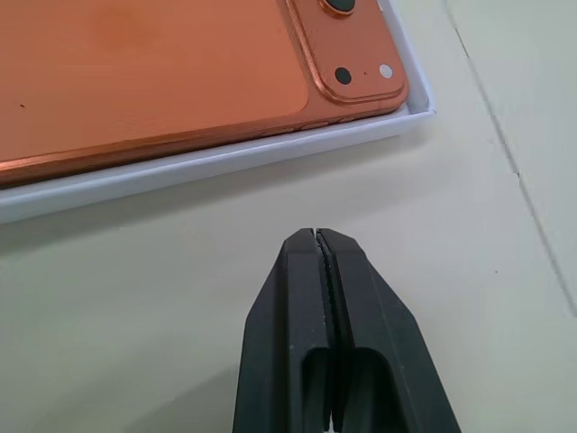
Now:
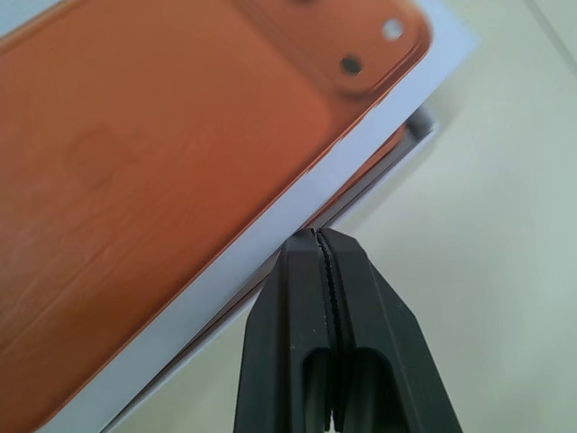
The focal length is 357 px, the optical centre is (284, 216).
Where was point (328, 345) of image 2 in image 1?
on the gripper
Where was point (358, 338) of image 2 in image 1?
on the gripper
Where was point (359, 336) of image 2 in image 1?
on the gripper
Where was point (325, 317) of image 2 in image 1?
on the gripper
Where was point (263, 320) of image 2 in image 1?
on the gripper
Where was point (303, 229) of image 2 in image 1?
moved
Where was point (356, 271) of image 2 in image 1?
on the gripper
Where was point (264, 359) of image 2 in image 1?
on the gripper
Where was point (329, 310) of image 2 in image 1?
on the gripper
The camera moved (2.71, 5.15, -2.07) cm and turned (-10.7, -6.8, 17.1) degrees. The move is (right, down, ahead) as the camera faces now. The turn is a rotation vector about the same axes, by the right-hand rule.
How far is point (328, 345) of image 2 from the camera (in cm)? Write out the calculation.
Same point in image 1: it moves with the camera, so can't triangulate
Depth ≈ 5.8 cm
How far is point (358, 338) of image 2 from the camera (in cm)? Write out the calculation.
Same point in image 1: it moves with the camera, so can't triangulate
Depth ≈ 5.8 cm
